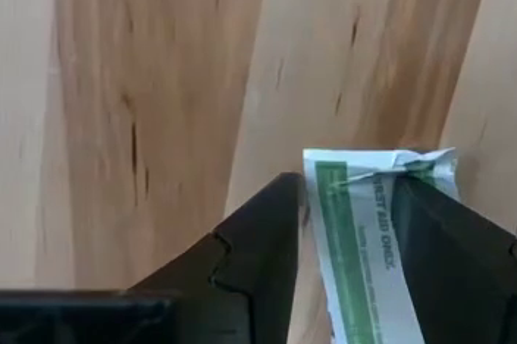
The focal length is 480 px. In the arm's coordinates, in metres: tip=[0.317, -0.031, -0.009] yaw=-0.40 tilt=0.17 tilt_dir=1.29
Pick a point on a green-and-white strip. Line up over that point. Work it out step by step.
Green-and-white strip: pixel (369, 258)
Where the gripper would land: (349, 204)
Gap right in the picture ≈ 0.004 m
Gap up in the picture ≈ -0.008 m
Picture right, in the arm's axes = (cos(yaw), sin(yaw)) = (cos(-0.40), sin(-0.40)) = (0.921, -0.389)
Picture up, in the arm's axes = (-sin(yaw), cos(yaw)) = (0.389, 0.921)
Move = gap right × picture right + gap up × picture up = 0.004 × (0.921, -0.389) + (-0.008) × (0.389, 0.921) = (0.001, -0.009) m
Target = tip + move = (0.317, -0.031) + (0.001, -0.009) = (0.318, -0.040) m
Distance to move = √(0.001² + (-0.009)²) = 0.009 m
Lined up to begin with (within 0.02 m)? 0.009 < 0.02, so yes
